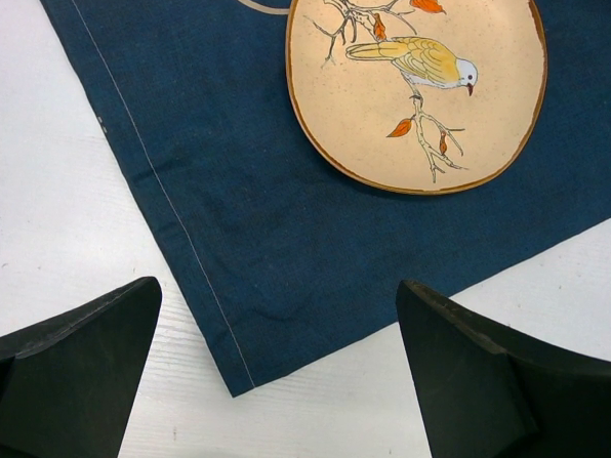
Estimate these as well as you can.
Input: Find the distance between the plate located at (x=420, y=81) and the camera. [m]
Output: 0.31 m.
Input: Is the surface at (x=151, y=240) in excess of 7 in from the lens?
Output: Yep.
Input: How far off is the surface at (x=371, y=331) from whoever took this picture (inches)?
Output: 12 in.
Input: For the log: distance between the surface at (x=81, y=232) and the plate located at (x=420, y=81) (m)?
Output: 0.27 m.
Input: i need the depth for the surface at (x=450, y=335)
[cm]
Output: 10 cm.
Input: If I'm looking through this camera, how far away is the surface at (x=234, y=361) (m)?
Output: 0.29 m.
